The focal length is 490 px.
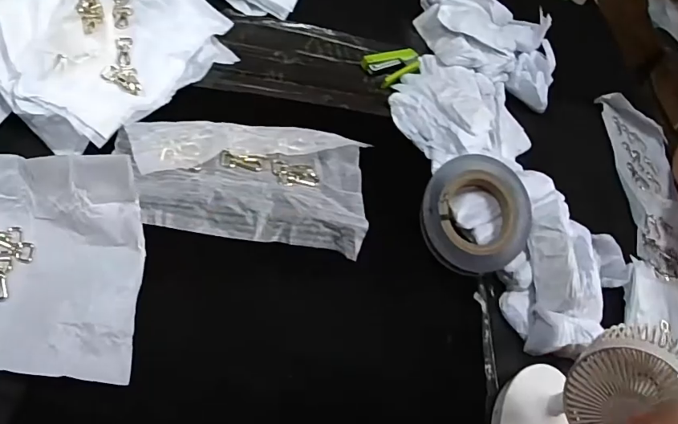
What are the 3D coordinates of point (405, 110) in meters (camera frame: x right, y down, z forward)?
(0.098, -0.138, 0.684)

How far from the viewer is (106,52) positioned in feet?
1.75

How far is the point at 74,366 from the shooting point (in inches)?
14.50

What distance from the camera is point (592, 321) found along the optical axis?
23.03 inches

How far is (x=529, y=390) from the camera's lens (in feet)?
1.72

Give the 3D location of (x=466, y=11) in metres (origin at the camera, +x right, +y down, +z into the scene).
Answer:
(0.241, -0.327, 0.782)

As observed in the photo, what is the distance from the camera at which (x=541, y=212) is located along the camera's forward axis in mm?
594

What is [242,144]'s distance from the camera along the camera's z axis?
562 mm

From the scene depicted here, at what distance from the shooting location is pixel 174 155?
527 millimetres

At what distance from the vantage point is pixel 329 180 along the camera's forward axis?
589 millimetres

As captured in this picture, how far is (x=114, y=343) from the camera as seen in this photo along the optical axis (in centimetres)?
40.1

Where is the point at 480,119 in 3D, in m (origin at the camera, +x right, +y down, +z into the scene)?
(0.207, -0.123, 0.673)
